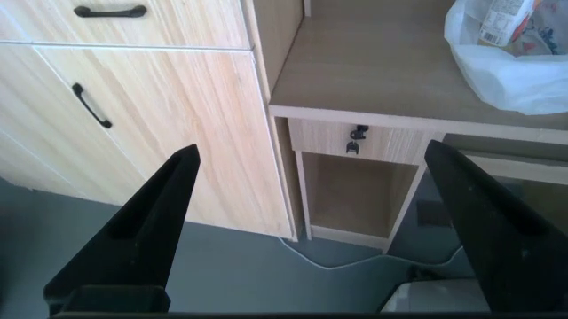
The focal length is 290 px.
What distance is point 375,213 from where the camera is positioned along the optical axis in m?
0.874

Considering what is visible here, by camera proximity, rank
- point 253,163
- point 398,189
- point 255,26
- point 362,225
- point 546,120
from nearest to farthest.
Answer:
point 255,26 < point 546,120 < point 253,163 < point 398,189 < point 362,225

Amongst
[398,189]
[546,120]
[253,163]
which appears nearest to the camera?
[546,120]

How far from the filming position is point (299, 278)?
0.876 m

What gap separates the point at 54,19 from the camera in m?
0.402

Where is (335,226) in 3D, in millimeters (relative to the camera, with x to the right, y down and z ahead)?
(151, 182, 860)

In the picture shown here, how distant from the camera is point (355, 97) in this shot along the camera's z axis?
18.24 inches

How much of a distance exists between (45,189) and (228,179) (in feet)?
2.391

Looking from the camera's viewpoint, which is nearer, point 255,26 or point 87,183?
point 255,26

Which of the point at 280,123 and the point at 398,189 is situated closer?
the point at 280,123

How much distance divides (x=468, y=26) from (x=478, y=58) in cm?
5.6

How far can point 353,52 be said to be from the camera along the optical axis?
0.528 m

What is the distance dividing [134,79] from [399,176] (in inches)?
24.41

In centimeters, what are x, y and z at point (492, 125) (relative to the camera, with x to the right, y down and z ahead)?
(30.8, -5.9, 42.4)

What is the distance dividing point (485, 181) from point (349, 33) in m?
0.538

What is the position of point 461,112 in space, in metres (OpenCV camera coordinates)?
(0.268, -0.079, 0.436)

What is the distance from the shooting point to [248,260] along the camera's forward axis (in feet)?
3.027

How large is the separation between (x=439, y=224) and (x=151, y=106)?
0.927 metres

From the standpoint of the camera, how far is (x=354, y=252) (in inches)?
36.00

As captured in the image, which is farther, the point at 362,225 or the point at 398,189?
the point at 362,225

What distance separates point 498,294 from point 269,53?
40.6cm

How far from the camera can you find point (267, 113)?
476 mm

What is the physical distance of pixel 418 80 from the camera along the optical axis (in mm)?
477
